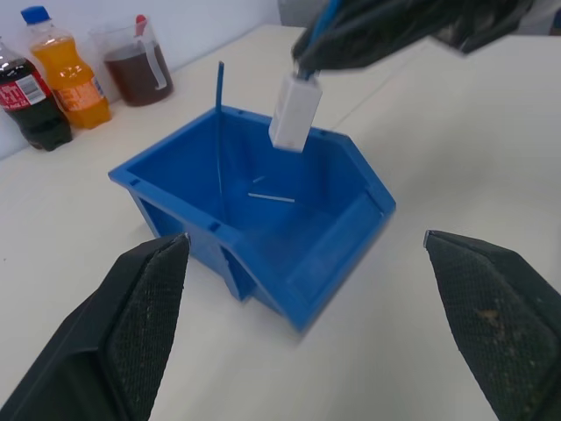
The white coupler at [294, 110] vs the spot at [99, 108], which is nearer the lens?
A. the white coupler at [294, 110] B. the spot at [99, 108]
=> A
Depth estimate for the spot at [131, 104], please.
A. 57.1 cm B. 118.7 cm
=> A
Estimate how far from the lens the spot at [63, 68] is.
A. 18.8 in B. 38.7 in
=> A
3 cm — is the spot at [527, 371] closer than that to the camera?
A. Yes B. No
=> B
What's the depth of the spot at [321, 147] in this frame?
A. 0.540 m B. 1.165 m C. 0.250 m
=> C
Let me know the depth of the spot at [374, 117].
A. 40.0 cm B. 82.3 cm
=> A
